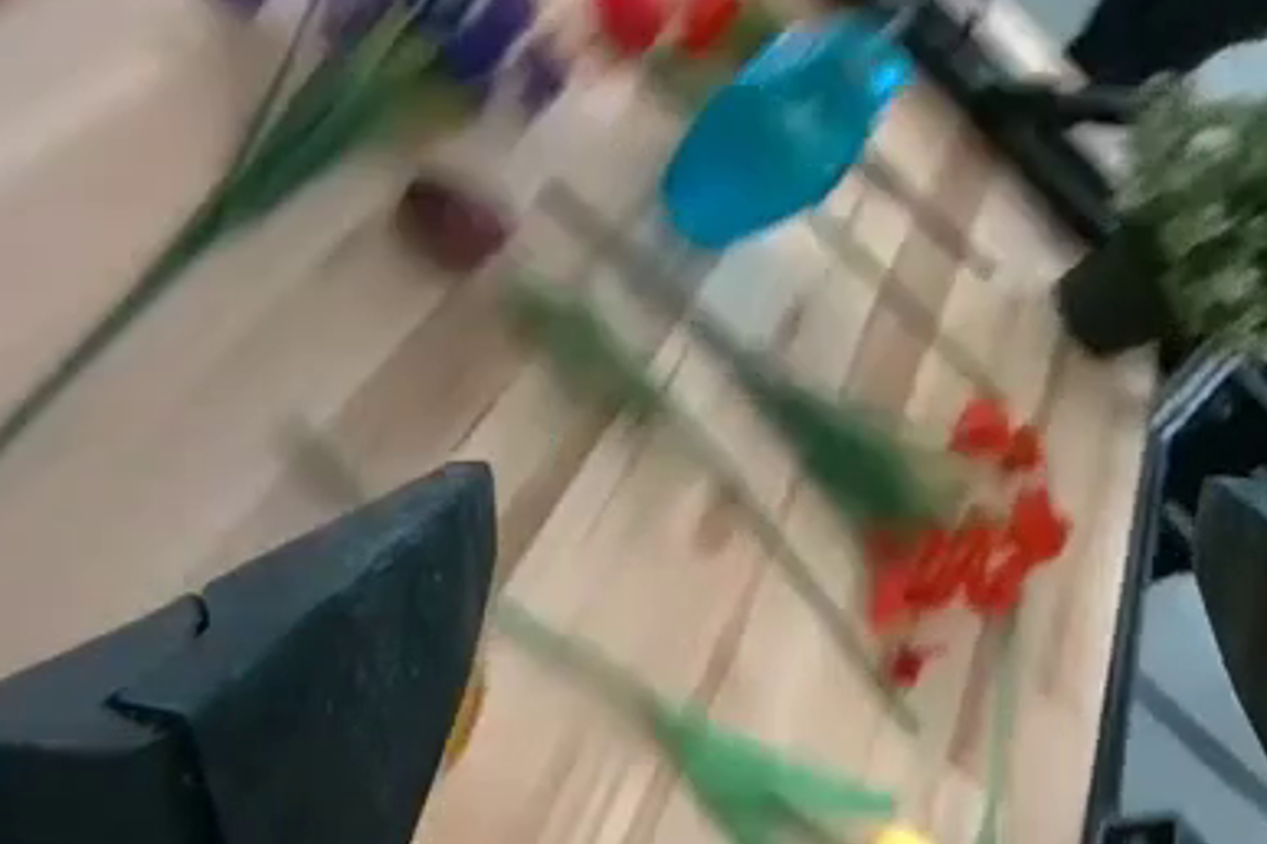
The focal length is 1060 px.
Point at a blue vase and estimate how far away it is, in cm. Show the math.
Position in the image: (790, 122)
Edge pixels: (670, 232), (895, 32)
Span in the image = sqrt((895 - 670)^2 + (232 - 32)^2) = 301 px
Actual span ≈ 14.3 cm
Distance = focal length * actual span / span in the image = 1060 * 14.3 / 301 = 50.4 cm
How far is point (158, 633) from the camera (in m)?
0.069
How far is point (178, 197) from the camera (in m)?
0.383
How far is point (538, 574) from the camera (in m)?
0.409
